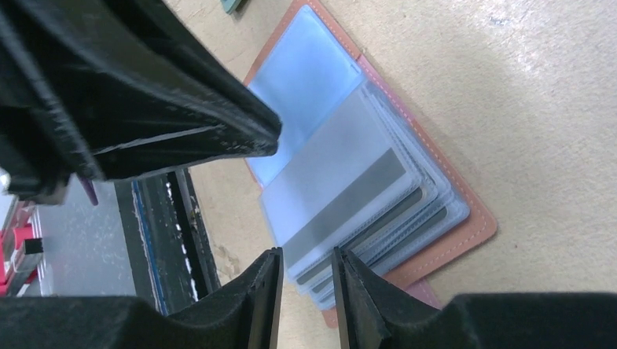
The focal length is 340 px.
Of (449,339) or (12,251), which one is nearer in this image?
(449,339)

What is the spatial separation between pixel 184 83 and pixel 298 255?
99mm

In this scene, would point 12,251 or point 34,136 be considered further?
point 12,251

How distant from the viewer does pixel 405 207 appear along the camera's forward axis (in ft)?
0.453

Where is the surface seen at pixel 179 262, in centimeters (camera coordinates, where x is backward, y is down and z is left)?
(-29.9, 7.8, 11.3)

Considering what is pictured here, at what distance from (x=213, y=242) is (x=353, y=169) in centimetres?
15.8

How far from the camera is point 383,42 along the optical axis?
0.539 feet

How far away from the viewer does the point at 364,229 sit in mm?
151

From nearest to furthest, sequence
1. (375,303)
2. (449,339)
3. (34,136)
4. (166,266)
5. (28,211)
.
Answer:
(449,339)
(375,303)
(34,136)
(166,266)
(28,211)

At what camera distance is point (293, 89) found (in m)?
0.191

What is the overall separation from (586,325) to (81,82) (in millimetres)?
140

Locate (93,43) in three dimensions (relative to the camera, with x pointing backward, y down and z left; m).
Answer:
(-0.094, -0.036, 0.059)

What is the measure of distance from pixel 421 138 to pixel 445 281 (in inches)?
2.48

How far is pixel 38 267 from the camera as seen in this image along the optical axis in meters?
0.674

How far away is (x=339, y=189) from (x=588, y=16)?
110 mm

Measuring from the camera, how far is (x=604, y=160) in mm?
110

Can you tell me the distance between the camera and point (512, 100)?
12.8 centimetres

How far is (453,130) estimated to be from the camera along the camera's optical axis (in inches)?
5.63

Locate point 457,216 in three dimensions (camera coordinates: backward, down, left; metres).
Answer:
(-0.130, 0.016, -0.057)

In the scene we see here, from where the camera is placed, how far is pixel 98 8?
0.098 metres

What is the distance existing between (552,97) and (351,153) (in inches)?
3.10

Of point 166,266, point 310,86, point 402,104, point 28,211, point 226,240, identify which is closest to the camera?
point 402,104

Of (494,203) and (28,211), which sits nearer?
(494,203)
